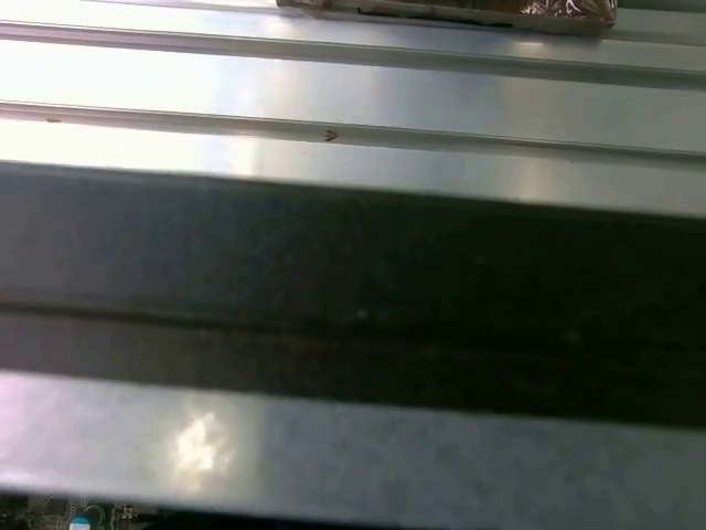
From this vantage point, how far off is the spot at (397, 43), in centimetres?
Approximately 21cm.

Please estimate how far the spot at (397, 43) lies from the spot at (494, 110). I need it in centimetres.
Looks like 6cm.

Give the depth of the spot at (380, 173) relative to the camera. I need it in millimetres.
204mm from the camera.

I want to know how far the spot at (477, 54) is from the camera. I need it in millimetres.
The camera is 207mm from the spot at (477, 54).

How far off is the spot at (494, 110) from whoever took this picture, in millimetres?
That's 206mm.

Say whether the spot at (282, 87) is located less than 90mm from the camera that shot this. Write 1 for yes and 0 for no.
0

